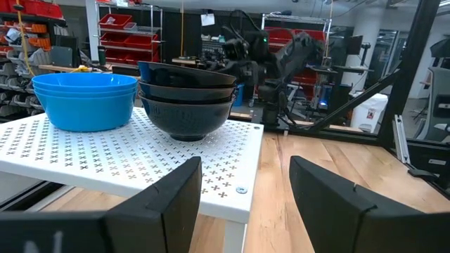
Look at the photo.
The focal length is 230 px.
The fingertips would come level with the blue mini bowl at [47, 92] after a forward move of 15.4 centimeters.
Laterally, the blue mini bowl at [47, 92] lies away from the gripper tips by 21.2 centimeters to the left.
